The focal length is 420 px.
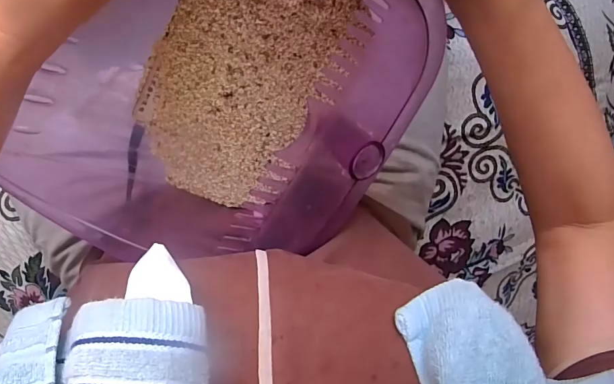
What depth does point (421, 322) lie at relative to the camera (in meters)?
0.185

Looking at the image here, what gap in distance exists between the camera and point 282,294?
0.203 m

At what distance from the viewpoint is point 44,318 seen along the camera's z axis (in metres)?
0.176

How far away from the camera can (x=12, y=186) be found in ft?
0.699

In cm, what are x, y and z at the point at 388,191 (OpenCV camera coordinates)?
(7.8, -0.1, 39.3)

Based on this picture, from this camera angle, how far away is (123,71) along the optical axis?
24.3 cm

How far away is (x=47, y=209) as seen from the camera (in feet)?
0.738

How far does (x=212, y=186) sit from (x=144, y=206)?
0.074m

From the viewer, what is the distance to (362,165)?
26.9cm

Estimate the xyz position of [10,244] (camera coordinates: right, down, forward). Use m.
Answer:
(-0.377, 0.073, 0.433)

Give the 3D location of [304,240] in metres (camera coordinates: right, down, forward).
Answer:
(-0.001, 0.031, 0.272)

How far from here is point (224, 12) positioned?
24.1cm

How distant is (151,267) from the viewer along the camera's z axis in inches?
7.96
